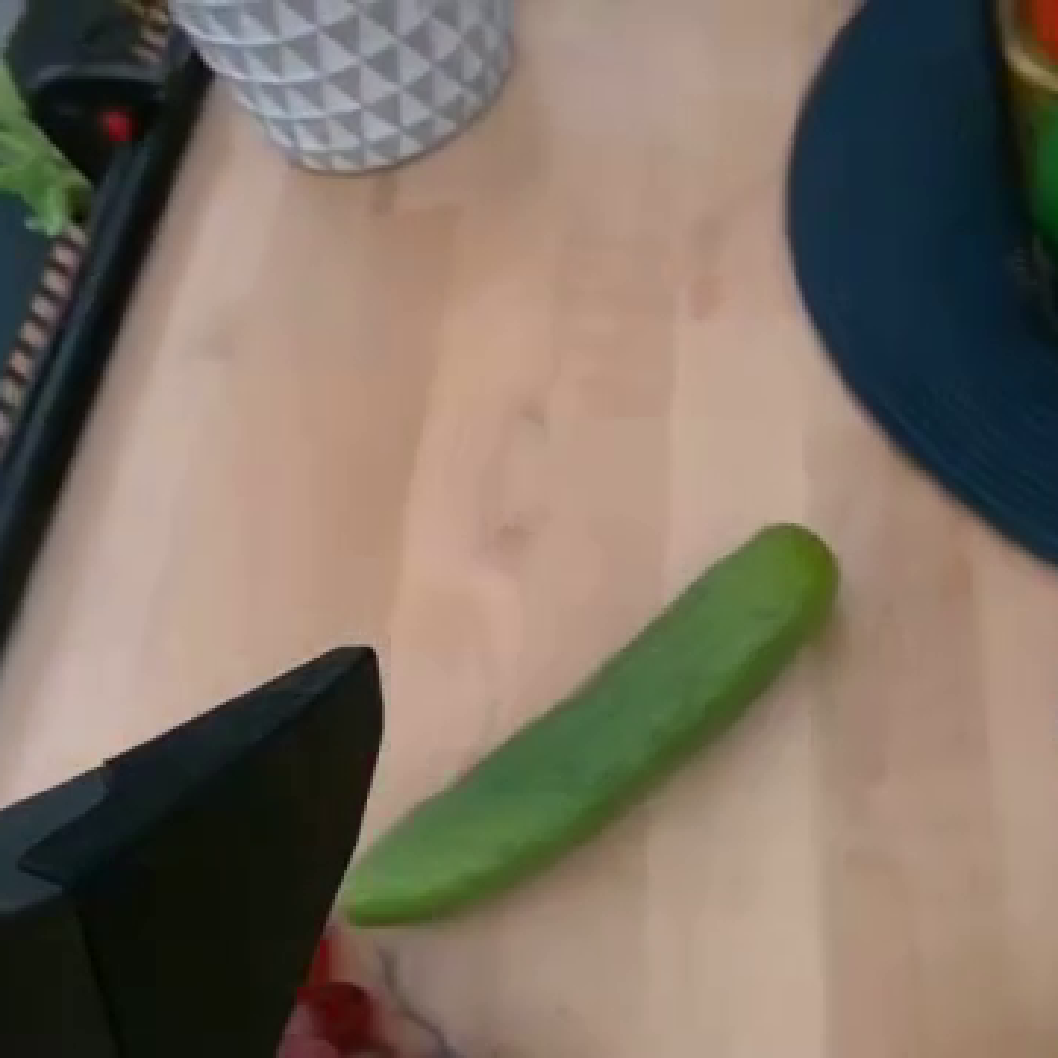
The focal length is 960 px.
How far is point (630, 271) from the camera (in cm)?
36.3
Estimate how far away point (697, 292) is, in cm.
35.1
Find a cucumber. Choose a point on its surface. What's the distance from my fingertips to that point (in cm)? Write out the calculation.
Where the fingertips would meet: pixel (721, 704), depth ≈ 11.0 cm
Cucumber: pixel (562, 777), depth ≈ 24.8 cm
Ahead = object depth − fingertip depth = 24.8 − 11.0 = 13.8 cm
Right of the fingertips ≈ -2.9 cm
Down from the fingertips ≈ 4.3 cm
Total distance = √(ahead² + right² + down²) = √(13.8² + (-2.9)² + 4.3²) = 14.7 cm
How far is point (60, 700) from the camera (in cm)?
34.0
